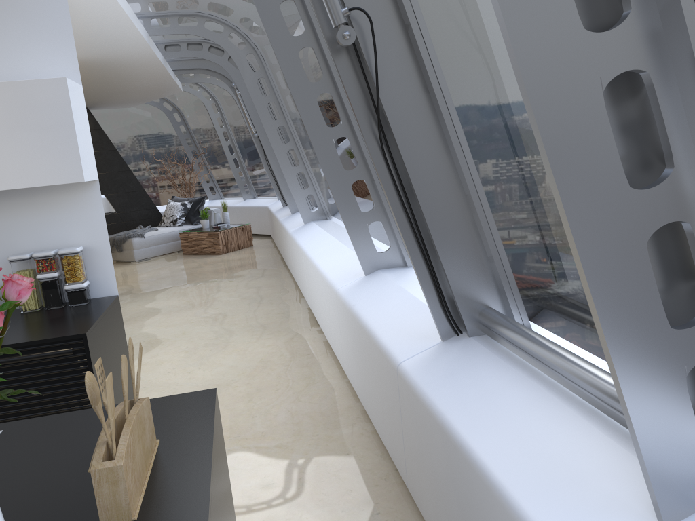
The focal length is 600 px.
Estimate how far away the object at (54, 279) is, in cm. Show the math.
Endpoints: (12, 270), (83, 259)
Real size ≈ 39.7 cm
Apparent size = sqrt((83 - 12)^2 + (270 - 259)^2) = 72 px
Depth = focal length * real size / apparent size = 600 * 39.7 / 72 = 330.8 cm
